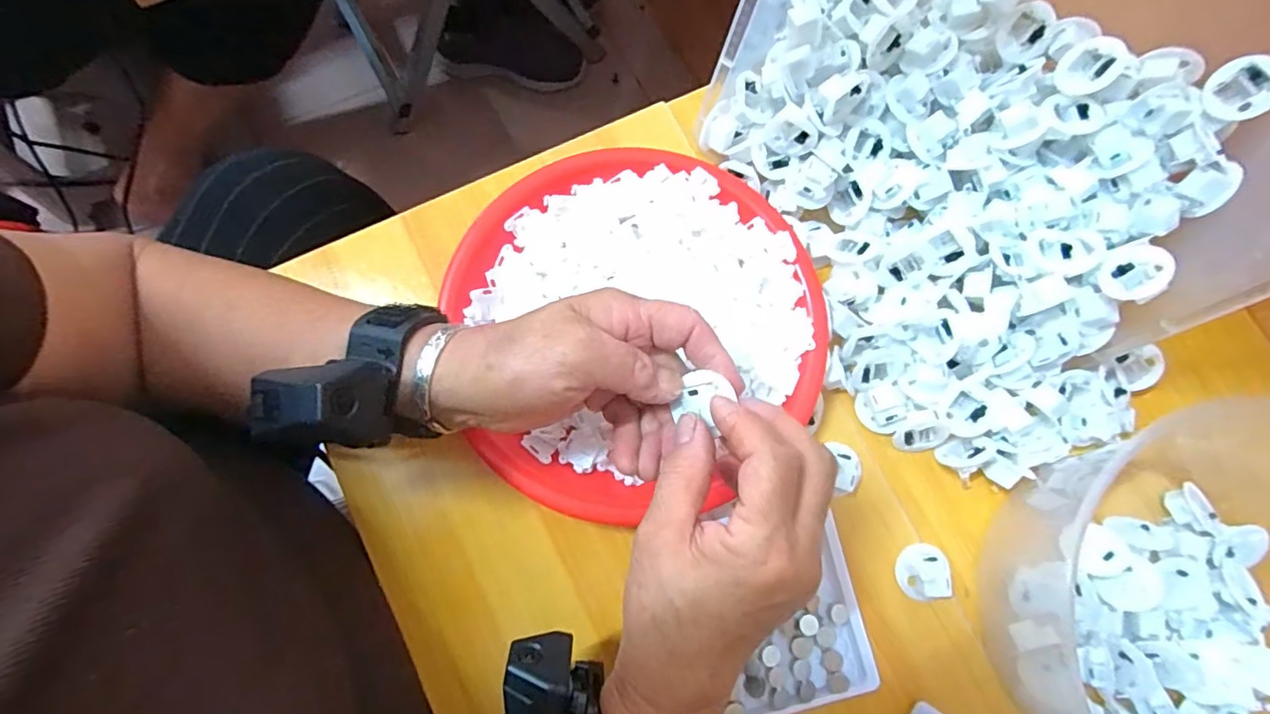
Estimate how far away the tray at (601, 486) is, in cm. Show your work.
Edges: (439, 306), (827, 309)
Physical size ≈ 24.1 cm
Size in the image = sqrt((827 - 439)^2 + (309 - 306)^2) = 388 px
Focal length ≈ 570 px
Distance = focal length * physical size / size in the image = 570 * 24.1 / 388 = 35.4 cm
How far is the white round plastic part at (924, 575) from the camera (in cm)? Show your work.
Edges: (894, 572), (951, 572)
Physical size ≈ 3.4 cm
Size in the image = 951 - 894 = 57 px
Distance = focal length * physical size / size in the image = 570 * 3.4 / 57 = 34.0 cm
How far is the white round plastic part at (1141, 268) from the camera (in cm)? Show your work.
Edges: (1096, 272), (1175, 272)
Physical size ≈ 4.5 cm
Size in the image = 1175 - 1096 = 79 px
Distance = focal length * physical size / size in the image = 570 * 4.5 / 79 = 32.5 cm
